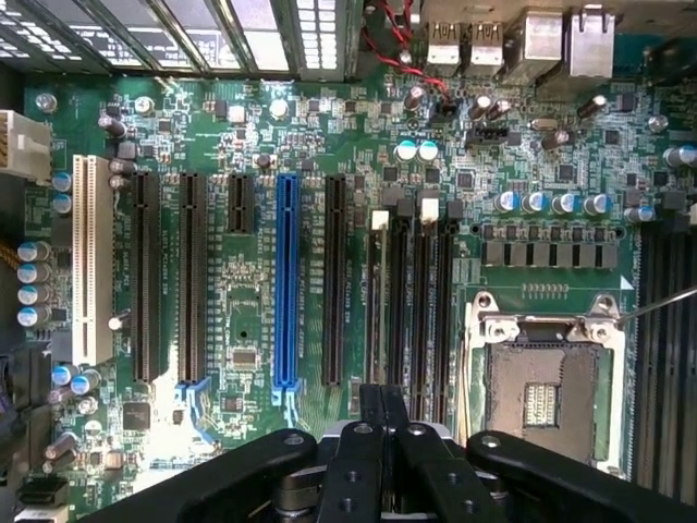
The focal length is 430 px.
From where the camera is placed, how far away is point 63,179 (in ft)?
0.581

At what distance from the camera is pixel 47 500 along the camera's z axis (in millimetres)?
182

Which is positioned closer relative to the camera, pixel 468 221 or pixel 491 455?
pixel 491 455

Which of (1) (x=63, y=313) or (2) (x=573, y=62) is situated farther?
(1) (x=63, y=313)

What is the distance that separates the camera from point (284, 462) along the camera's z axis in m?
0.094

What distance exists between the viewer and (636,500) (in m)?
0.079

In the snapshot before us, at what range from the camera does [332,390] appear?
7.57 inches

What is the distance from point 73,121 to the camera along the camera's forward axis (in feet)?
0.603

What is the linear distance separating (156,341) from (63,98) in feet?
0.369

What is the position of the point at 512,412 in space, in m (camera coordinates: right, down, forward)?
(0.074, 0.066, 0.193)

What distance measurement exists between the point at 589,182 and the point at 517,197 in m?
0.035

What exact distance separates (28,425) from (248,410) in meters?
0.087

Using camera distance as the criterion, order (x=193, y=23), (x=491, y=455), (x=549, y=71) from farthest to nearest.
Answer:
(x=549, y=71) → (x=193, y=23) → (x=491, y=455)

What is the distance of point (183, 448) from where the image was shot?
190 millimetres

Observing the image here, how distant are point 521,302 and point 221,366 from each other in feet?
0.450

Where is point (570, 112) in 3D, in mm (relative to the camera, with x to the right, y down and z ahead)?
(100, -69, 191)

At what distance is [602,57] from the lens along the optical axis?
16.1 cm

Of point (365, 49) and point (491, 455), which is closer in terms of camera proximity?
point (491, 455)

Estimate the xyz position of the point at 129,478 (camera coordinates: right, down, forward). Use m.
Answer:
(-0.098, 0.095, 0.190)

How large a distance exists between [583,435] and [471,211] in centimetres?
11.5

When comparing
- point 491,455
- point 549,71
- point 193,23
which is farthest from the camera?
point 549,71

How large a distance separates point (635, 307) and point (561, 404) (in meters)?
0.056

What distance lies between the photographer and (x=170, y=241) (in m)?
0.188
